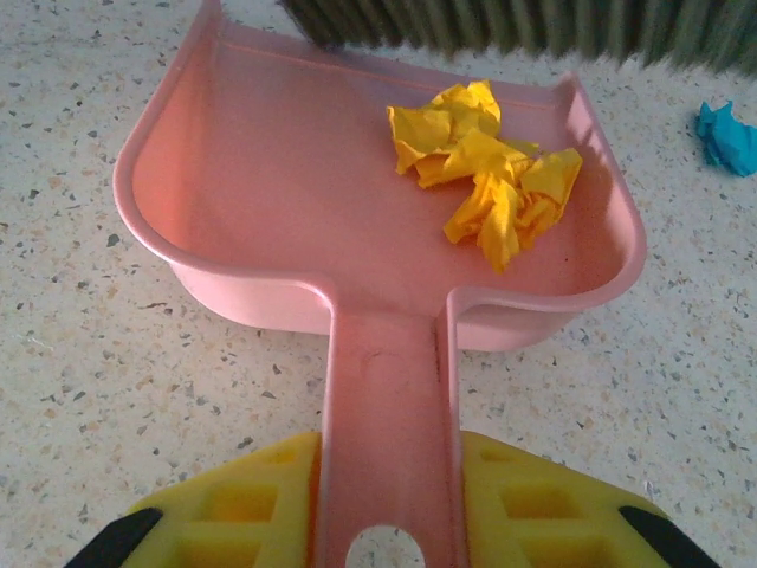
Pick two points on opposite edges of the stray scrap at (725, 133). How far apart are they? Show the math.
Real size ≈ 2.8 cm
Opposite edges: (725, 104), (725, 169)
Size in pixels = 169 − 104 = 65 px
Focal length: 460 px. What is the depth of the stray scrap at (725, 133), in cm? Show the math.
Depth = focal length × real size / size in pixels = 460 × 2.8 / 65 = 19.8 cm
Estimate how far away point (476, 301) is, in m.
0.10
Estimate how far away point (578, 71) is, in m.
0.20
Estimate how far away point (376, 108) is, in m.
0.17
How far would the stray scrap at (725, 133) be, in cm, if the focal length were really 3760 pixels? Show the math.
Depth = focal length × real size / size in pixels = 3760 × 2.8 / 65 = 162.0 cm
